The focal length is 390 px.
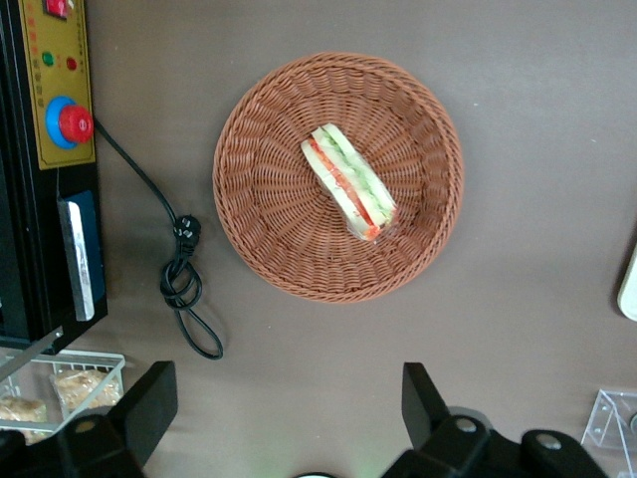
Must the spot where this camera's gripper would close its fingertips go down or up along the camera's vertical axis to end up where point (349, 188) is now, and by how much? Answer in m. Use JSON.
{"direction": "up", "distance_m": 0.111}

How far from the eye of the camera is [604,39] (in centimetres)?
43.3

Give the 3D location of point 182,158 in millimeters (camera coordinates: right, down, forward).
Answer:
(-184, -113, 510)

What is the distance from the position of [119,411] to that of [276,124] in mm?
412

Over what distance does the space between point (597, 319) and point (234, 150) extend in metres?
0.54

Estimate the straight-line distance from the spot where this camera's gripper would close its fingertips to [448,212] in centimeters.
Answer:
33.5

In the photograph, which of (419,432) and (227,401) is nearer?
(419,432)

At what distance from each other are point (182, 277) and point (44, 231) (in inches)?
7.10

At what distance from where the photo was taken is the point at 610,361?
0.55 meters

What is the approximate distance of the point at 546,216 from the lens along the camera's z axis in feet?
1.63

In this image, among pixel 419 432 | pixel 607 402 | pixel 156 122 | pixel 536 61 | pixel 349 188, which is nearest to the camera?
pixel 419 432

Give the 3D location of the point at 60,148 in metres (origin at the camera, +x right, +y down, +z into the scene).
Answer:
(-0.297, -0.108, 0.436)

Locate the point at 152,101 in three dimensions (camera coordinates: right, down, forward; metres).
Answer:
(-0.215, -0.183, 0.491)

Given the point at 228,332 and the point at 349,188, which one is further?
the point at 228,332

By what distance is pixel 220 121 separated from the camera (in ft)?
1.62

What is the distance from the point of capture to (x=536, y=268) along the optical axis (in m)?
0.52

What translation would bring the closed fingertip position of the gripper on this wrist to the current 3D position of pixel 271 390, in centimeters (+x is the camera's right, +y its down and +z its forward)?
(-6.8, 18.1, 45.0)

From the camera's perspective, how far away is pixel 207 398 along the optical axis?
2.058 ft

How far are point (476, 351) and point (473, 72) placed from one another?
37.9 cm

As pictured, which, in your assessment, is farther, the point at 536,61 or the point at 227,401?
the point at 227,401

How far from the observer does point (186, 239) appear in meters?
0.52

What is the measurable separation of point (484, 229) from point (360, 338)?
0.23 metres

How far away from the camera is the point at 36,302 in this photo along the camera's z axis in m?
0.45

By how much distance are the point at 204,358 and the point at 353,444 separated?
282 millimetres

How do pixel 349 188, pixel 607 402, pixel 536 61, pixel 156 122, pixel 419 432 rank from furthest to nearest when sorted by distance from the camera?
1. pixel 607 402
2. pixel 156 122
3. pixel 536 61
4. pixel 349 188
5. pixel 419 432

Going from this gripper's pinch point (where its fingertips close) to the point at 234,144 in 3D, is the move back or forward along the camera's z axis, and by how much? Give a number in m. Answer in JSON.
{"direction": "forward", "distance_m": 0.294}

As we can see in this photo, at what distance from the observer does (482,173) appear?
487 millimetres
